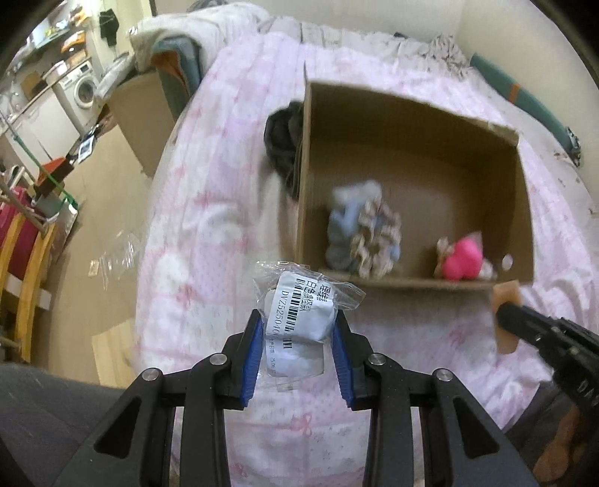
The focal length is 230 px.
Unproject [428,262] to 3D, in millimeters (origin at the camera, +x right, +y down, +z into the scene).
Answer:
(165, 10, 256)

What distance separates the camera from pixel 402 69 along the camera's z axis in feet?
1.949

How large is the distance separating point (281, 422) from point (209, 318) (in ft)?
0.417

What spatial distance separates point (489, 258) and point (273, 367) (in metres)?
0.326

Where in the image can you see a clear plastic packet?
[303,307]

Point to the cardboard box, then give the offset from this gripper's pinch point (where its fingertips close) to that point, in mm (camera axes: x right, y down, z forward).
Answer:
(412, 285), offset (92, -11, 35)

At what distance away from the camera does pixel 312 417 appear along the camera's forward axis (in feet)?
0.578

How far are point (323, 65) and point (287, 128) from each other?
0.504 meters

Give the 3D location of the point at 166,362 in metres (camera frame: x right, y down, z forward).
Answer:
(-0.136, 0.112, 0.194)

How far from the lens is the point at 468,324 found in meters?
0.216

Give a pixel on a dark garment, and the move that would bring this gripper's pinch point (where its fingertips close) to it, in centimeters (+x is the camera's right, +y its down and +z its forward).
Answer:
(283, 141), offset (-2.0, -19.8, 17.2)

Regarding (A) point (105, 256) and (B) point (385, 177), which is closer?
(B) point (385, 177)

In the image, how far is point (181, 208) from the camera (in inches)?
11.42

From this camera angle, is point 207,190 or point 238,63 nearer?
point 207,190

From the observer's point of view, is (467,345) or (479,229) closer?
(467,345)

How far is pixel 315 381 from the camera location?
200 millimetres

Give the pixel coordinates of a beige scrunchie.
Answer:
(365, 236)

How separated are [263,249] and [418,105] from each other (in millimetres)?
238

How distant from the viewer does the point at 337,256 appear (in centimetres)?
24.1

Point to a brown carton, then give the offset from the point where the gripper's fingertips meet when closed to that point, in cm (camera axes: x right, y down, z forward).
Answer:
(140,109), offset (-54.4, -54.3, 41.5)

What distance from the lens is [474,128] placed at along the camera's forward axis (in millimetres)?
180

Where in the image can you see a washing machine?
(84, 88)

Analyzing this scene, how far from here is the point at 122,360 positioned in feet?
1.599
